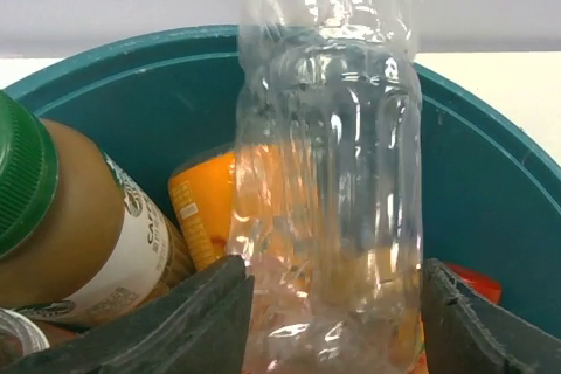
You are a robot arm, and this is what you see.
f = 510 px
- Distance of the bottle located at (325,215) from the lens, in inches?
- 5.8 in
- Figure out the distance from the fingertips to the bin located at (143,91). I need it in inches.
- 4.0 in
